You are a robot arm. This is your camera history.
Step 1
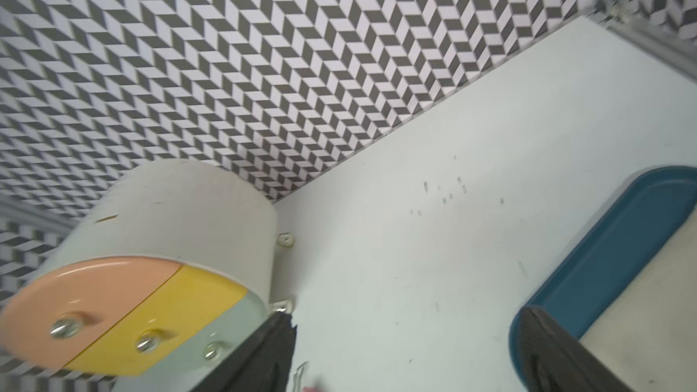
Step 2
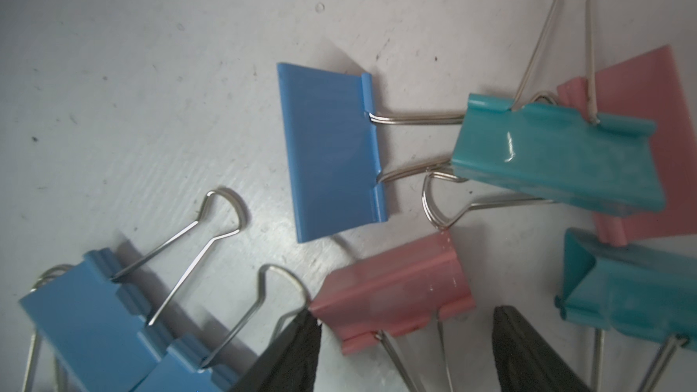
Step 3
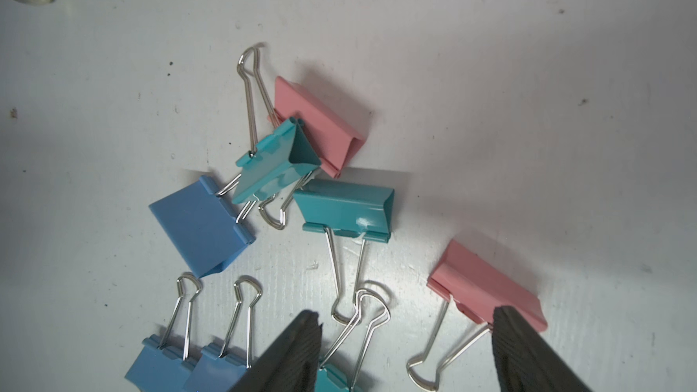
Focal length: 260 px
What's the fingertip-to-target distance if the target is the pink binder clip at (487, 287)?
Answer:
About 49mm
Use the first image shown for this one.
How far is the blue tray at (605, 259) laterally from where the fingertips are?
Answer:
Right by 177mm
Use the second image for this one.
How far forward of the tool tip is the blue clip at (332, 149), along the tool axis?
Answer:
About 18mm
